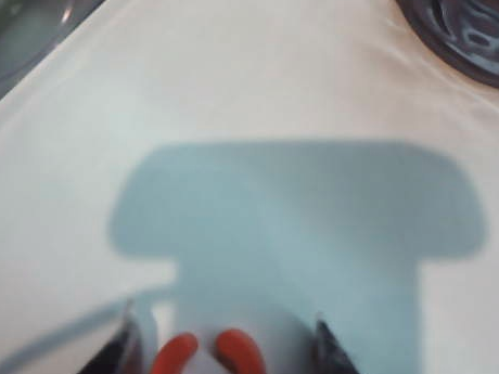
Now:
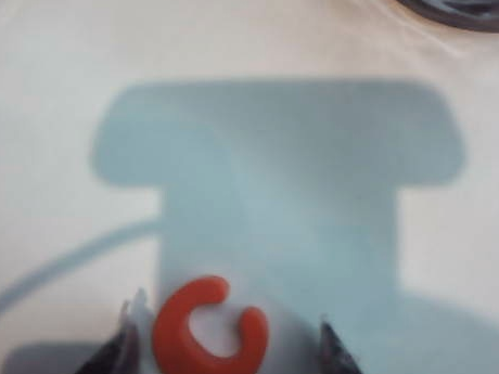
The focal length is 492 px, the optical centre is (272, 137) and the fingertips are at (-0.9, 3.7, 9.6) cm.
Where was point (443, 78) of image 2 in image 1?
[494, 141]
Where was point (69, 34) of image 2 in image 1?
[123, 89]
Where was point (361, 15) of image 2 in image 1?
[413, 78]
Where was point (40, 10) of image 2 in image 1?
[100, 68]
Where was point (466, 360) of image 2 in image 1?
out of view
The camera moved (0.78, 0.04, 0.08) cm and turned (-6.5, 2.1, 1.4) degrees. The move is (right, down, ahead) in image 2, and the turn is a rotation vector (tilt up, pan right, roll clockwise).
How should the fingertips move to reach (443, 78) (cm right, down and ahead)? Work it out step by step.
Match in image 1: (494, 141)
Lens distortion: small
Corrected for the turn = (494, 141) rotated by (6.5, -2.1, -1.4) degrees = (473, 80)
Parallax in x = 473 − 443 = 30 px
Pixels from centre = 473 − 272 = 201 px
Depth = (focal length × move right − pixels from centre × move ahead) ÷ parallax = (492 × 0.78 − 201 × 0.08) ÷ 30 = (383.76 − 16.08) ÷ 30 = 367.68 ÷ 30 = 12.3 cm
Right of the camera = (x − centre x) × depth ÷ focal length = (443 − 272) × 12.3 ÷ 492 = 4.3 cm
Down from the camera = (y − centre y) × depth ÷ focal length = (78 − 137) × 12.3 ÷ 492 = -1.5 cm
From the fingertips = (right, down, depth) − fingertips = (4.3, -1.5, 12.3) − (-0.9, 3.7, 9.6) = (5.2, -5.2, 2.7) cm
Would the fingertips close on that exact spot? no
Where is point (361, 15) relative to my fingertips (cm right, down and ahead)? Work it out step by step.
Match in image 1: (413, 78)
Lens distortion: small
Corrected for the turn = (413, 78) rotated by (6.5, -2.1, -1.4) degrees = (394, 18)
Parallax in x = 394 − 361 = 33 px
Pixels from centre = 394 − 272 = 122 px
Depth = (focal length × move right − pixels from centre × move ahead) ÷ parallax = (492 × 0.78 − 122 × 0.08) ÷ 33 = (383.76 − 9.76) ÷ 33 = 374 ÷ 33 = 11.3 cm
Right of the camera = (x − centre x) × depth ÷ focal length = (361 − 272) × 11.3 ÷ 492 = 2.0 cm
Down from the camera = (y − centre y) × depth ÷ focal length = (15 − 137) × 11.3 ÷ 492 = -2.8 cm
From the fingertips = (right, down, depth) − fingertips = (2.0, -2.8, 11.3) − (-0.9, 3.7, 9.6) = (2.9, -6.5, 1.7) cm
Would the fingertips close on that exact spot? no
